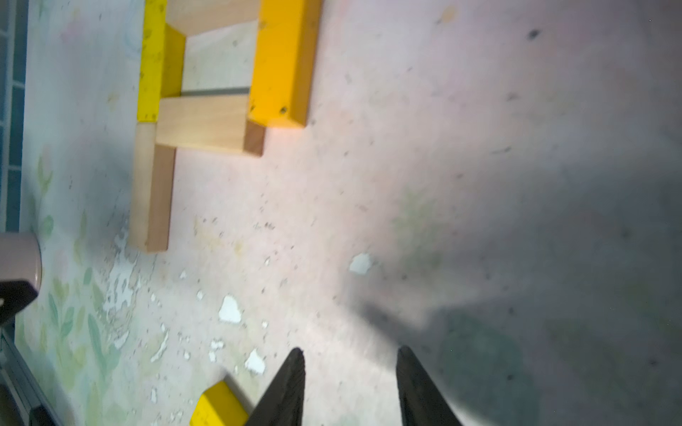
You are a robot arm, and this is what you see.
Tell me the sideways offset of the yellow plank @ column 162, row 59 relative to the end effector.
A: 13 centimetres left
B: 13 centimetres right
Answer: A
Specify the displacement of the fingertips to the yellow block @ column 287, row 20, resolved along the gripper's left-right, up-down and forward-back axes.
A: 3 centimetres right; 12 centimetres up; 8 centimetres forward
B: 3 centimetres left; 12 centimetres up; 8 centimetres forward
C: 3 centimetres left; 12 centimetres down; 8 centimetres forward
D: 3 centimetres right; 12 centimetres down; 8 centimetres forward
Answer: B
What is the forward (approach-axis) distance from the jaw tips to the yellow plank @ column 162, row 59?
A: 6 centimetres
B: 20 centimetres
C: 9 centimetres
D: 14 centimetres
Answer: D
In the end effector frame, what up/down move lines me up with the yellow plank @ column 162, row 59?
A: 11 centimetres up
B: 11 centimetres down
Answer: A
